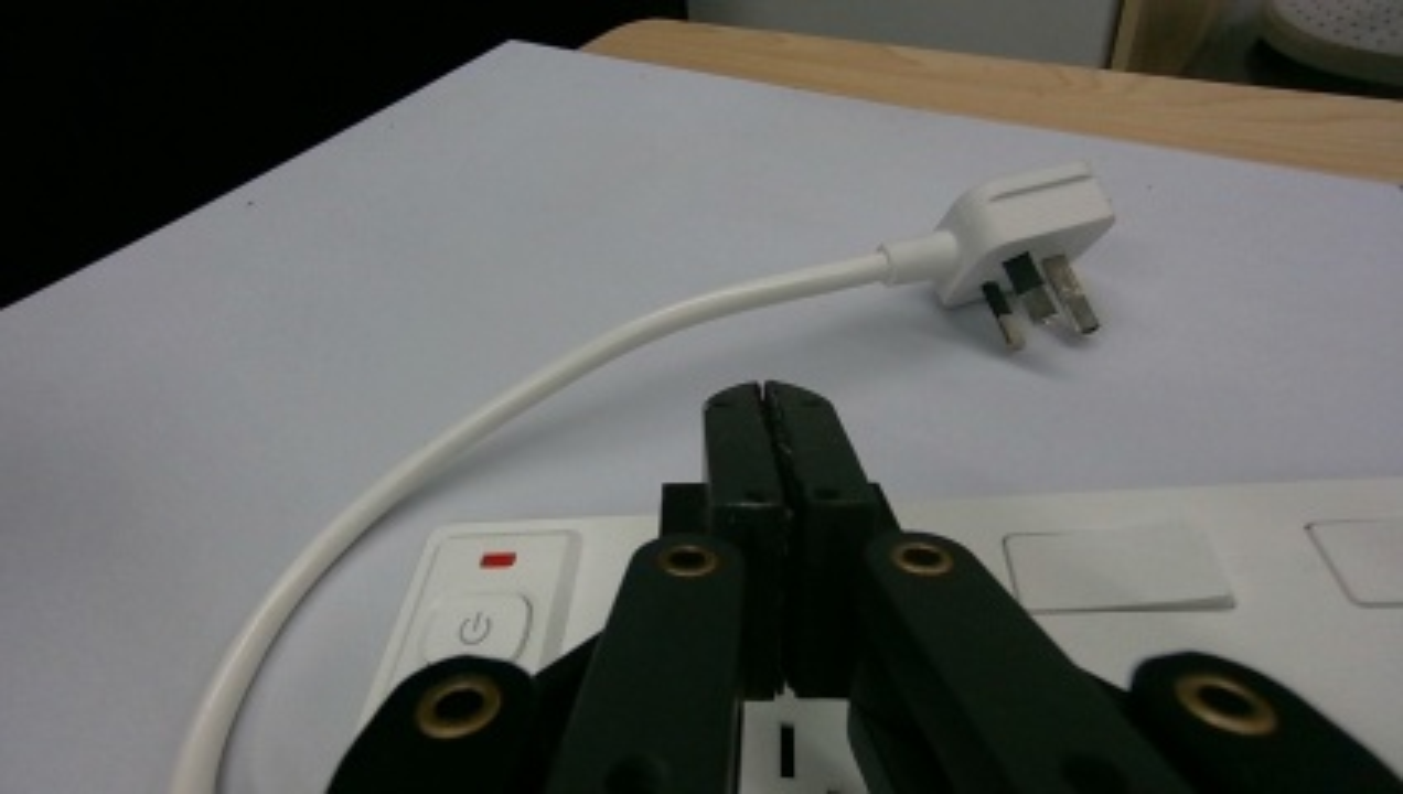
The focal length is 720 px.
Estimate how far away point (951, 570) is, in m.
0.07
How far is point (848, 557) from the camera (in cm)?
7.8
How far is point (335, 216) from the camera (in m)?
0.30
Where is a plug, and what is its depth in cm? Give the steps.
Pixel: (1030, 223)
Edge pixels: (987, 183), (1021, 345)
Span in the image = √((1021 - 987)² + (345 - 183)²) = 166 px
True span ≈ 4.0 cm
Depth = focal length · true span / span in the image = 720 · 4.0 / 166 = 17.3 cm
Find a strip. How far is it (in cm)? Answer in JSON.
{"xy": [1130, 573], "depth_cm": 10.7}
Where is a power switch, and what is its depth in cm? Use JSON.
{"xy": [471, 633], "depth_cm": 11.6}
